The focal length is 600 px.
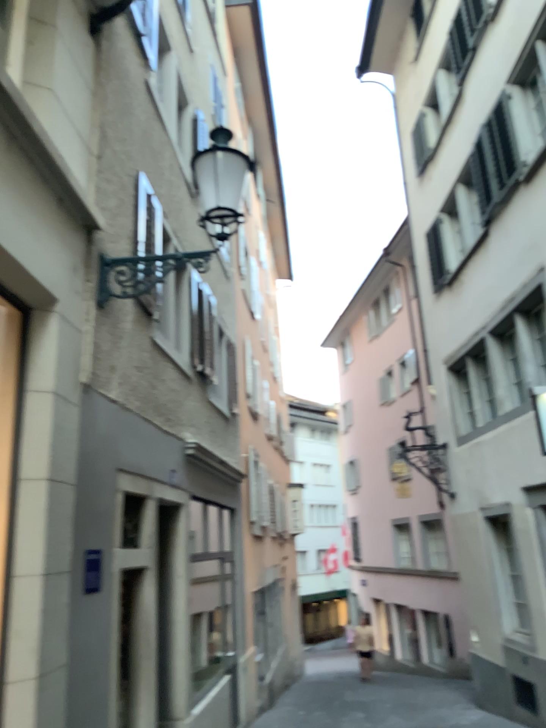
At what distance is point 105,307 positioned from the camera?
4570 mm

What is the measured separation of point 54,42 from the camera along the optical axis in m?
4.34

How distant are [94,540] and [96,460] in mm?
542

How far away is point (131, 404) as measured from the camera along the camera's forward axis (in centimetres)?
480

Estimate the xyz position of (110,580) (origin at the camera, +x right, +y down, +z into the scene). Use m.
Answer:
(-1.18, 1.58, 4.38)

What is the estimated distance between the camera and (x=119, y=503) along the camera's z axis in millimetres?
4652

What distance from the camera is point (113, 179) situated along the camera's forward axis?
16.0 feet

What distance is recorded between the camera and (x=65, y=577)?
367 cm

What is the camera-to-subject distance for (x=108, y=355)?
4.57 meters

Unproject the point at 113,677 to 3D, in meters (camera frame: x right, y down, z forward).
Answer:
(-1.15, 2.25, 4.30)

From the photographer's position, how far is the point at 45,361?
3.72m

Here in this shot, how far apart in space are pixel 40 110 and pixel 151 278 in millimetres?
1404

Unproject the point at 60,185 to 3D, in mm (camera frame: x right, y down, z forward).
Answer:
(-1407, -1162, 3955)

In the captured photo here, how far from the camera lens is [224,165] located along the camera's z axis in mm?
4562
